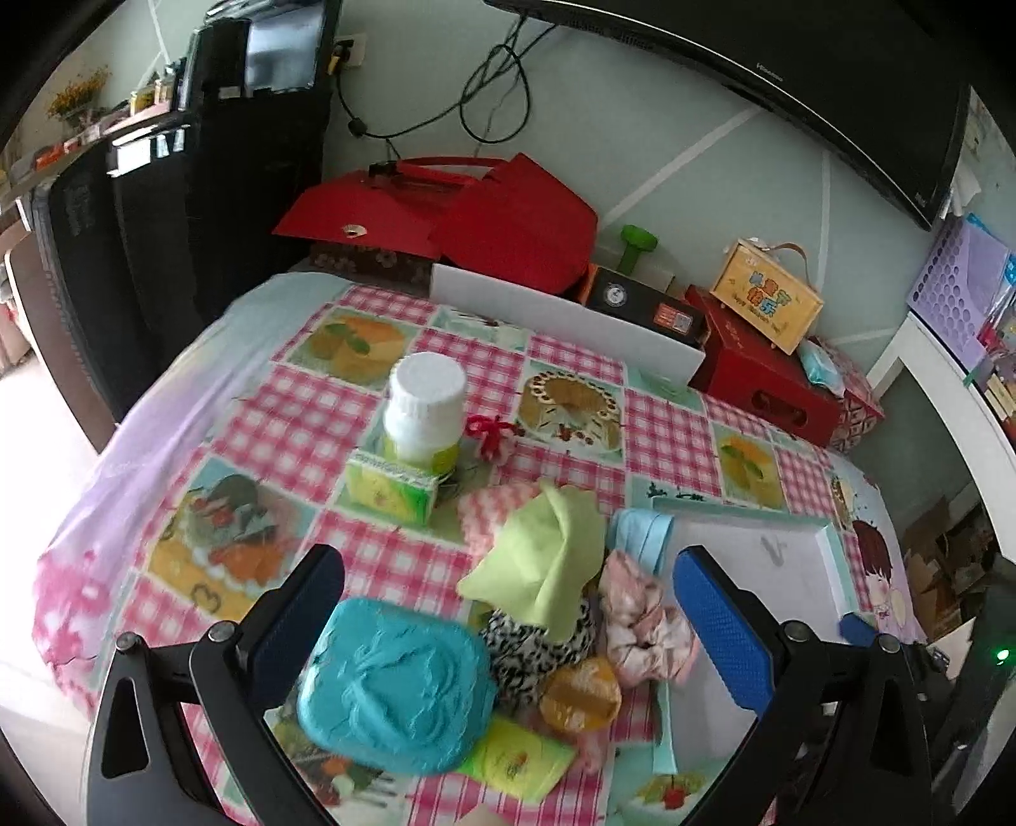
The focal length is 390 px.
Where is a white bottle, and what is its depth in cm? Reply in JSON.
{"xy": [425, 406], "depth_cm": 23.6}
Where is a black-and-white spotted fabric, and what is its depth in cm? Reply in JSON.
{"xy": [540, 647], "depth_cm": 19.5}
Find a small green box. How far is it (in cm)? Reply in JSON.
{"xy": [390, 486], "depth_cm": 25.5}
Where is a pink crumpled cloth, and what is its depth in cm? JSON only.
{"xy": [642, 616], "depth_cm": 21.9}
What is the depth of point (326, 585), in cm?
9.0
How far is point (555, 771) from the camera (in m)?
0.163
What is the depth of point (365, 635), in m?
0.153
